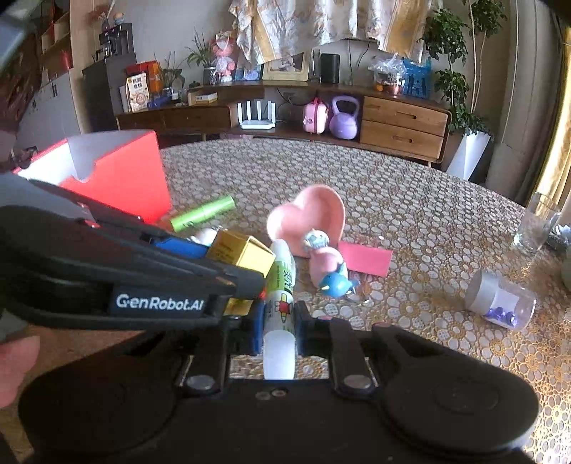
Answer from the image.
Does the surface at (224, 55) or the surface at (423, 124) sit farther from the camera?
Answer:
The surface at (224, 55)
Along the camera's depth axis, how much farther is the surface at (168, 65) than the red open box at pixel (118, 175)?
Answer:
1545 millimetres
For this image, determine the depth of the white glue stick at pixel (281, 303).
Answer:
129 millimetres
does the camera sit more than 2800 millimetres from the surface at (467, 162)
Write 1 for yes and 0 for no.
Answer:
0
